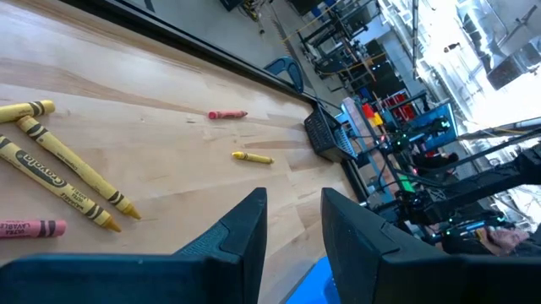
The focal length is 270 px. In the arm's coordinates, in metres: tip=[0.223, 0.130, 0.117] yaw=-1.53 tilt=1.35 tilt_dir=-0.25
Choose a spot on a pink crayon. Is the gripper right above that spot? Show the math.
Pink crayon: pixel (13, 228)
Where the gripper would land: (111, 292)
Offset right in the image ≈ -0.063 m
Offset up in the image ≈ 0.009 m
Image right, in the arm's axes = (cos(yaw), sin(yaw)) = (cos(-1.53), sin(-1.53)) = (0.041, -0.999)
Image up, in the arm's axes = (-sin(yaw), cos(yaw)) = (0.999, 0.041)
Move = offset right * image right + offset up * image up = -0.063 * (0.041, -0.999) + 0.009 * (0.999, 0.041) = (0.006, 0.063) m
Goal = tip + move = (0.223, 0.130) + (0.006, 0.063) = (0.229, 0.193) m
Length of the move = sqrt(0.006^2 + 0.063^2) = 0.063 m
Lined up (within 0.02 m)? 0.063 >= 0.02, so no
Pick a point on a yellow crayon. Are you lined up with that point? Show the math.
Yellow crayon: pixel (40, 134)
Where the gripper would land: (111, 292)
Offset right in the image ≈ -0.084 m
Offset up in the image ≈ 0.063 m
Image right, in the arm's axes = (cos(yaw), sin(yaw)) = (cos(-1.53), sin(-1.53)) = (0.041, -0.999)
Image up, in the arm's axes = (-sin(yaw), cos(yaw)) = (0.999, 0.041)
Move = offset right * image right + offset up * image up = -0.084 * (0.041, -0.999) + 0.063 * (0.999, 0.041) = (0.059, 0.086) m
Goal = tip + move = (0.223, 0.130) + (0.059, 0.086) = (0.282, 0.216) m
Length of the move = sqrt(0.059^2 + 0.086^2) = 0.104 m
Lined up (within 0.02 m)? 0.104 >= 0.02, so no
